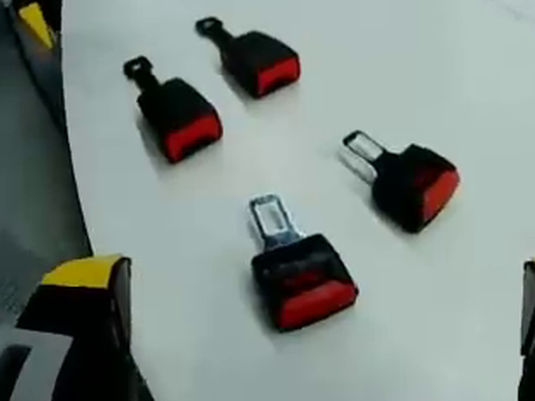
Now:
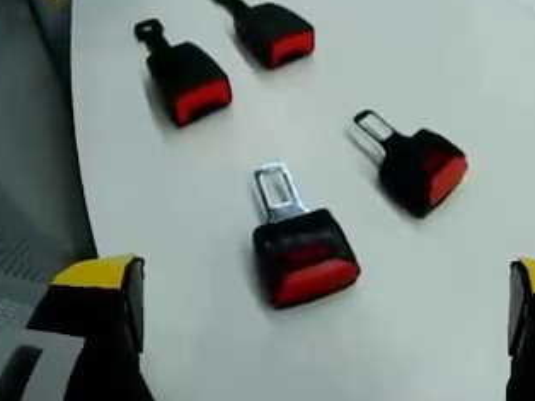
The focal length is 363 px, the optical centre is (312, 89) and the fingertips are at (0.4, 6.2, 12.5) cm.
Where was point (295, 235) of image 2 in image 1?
[292, 262]
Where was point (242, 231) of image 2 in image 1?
[241, 260]
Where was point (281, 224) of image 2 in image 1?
[278, 251]
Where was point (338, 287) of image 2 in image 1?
[337, 309]
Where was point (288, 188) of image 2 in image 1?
[283, 215]
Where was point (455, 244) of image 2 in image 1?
[452, 257]
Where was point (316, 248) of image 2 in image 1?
[313, 272]
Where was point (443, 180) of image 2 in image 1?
[435, 195]
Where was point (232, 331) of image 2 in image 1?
[238, 356]
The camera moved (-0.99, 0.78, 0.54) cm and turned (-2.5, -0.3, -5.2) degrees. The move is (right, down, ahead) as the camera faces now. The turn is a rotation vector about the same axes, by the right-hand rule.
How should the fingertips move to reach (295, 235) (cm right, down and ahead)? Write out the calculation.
In image 1: (292, 262)
Lens distortion: too large to triangulate
Depth by eye ≈ 18.2 cm
Right of the camera ≈ -0.9 cm
Down from the camera ≈ 7.8 cm
From the fingertips = (right, down, depth) − fingertips = (-0.9, 7.8, 18.2) − (0.4, 6.2, 12.5) = (-1.3, 1.6, 5.7) cm
Is that point where the fingertips would close? no
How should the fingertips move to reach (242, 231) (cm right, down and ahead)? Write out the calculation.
In image 1: (241, 260)
Lens distortion: too large to triangulate
Depth by eye ≈ 21.0 cm
Right of the camera ≈ -4.3 cm
Down from the camera ≈ 8.8 cm
From the fingertips = (right, down, depth) − fingertips = (-4.3, 8.8, 21.0) − (0.4, 6.2, 12.5) = (-4.7, 2.6, 8.5) cm
Is that point where the fingertips would close? no
